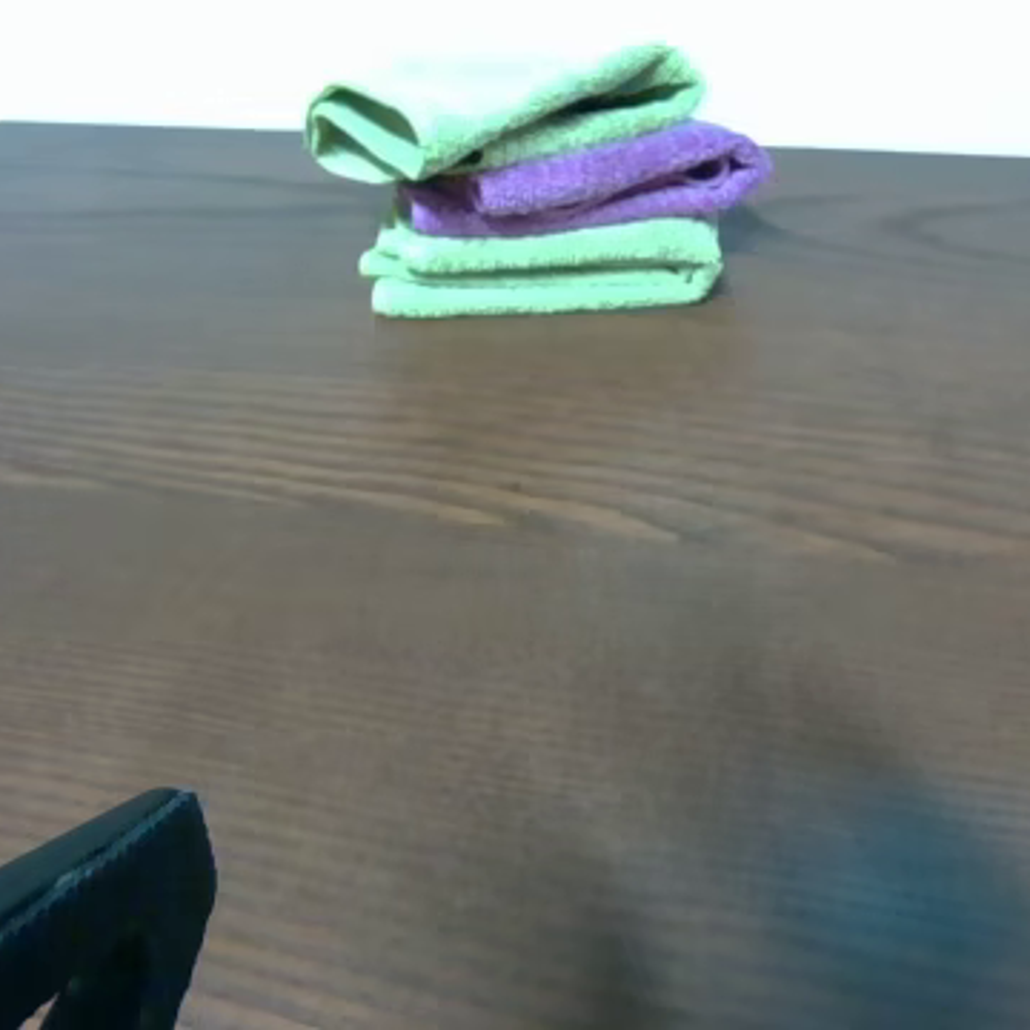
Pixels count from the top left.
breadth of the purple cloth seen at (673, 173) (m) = 0.032
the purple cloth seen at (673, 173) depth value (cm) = 41.4
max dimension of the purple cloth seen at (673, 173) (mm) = 162
